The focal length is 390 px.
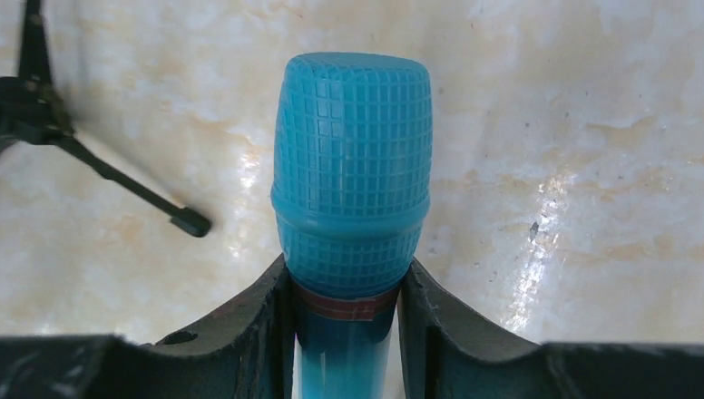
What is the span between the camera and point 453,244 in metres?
0.20

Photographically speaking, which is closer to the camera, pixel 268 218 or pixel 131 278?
pixel 268 218

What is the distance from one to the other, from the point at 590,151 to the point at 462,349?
160 millimetres

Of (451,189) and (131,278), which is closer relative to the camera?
(451,189)

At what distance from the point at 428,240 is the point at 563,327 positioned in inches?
3.20

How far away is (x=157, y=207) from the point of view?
0.774 ft

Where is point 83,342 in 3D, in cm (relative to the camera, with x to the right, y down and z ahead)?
(-2.3, 1.2, 3.4)

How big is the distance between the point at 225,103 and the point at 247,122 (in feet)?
0.06

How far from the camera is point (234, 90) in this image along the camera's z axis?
227 mm

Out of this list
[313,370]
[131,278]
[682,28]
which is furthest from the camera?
[131,278]

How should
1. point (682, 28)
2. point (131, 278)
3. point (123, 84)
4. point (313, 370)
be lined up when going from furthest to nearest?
1. point (131, 278)
2. point (123, 84)
3. point (682, 28)
4. point (313, 370)

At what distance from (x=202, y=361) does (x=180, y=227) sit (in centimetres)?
20.2

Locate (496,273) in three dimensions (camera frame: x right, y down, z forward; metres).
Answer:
(0.075, 0.038, 0.201)

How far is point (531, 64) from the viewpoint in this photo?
0.601 feet

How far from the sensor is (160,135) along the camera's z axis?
0.807 ft

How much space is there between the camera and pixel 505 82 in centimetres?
18.7

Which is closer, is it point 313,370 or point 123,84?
point 313,370

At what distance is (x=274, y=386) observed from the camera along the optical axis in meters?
0.09

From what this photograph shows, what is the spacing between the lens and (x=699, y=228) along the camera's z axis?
6.82 inches

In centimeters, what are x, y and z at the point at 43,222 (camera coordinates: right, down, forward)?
(-22.2, 1.7, 28.4)

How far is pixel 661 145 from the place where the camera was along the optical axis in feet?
0.57

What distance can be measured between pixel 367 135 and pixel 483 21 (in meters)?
0.13

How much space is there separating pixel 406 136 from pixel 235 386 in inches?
2.44
